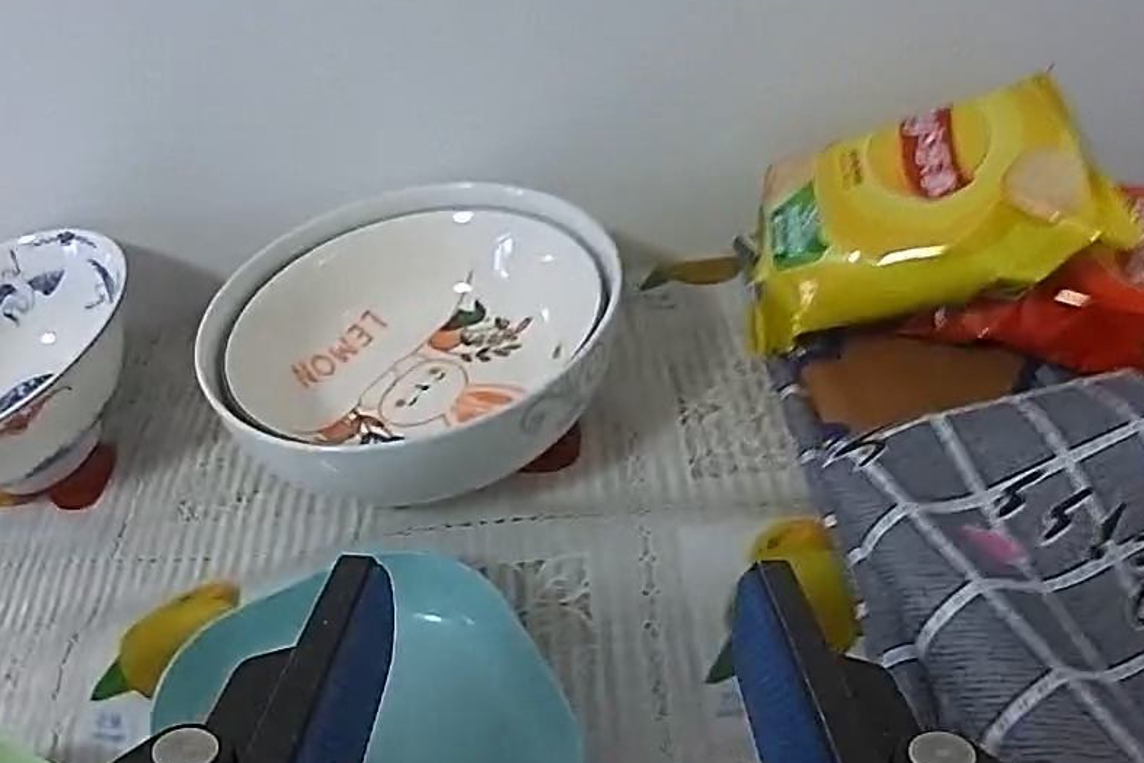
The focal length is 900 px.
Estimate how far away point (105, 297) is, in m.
0.455
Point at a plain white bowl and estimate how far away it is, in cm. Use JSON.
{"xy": [444, 462], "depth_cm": 33.6}
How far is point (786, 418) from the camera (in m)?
0.403
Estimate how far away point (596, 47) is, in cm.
43.9
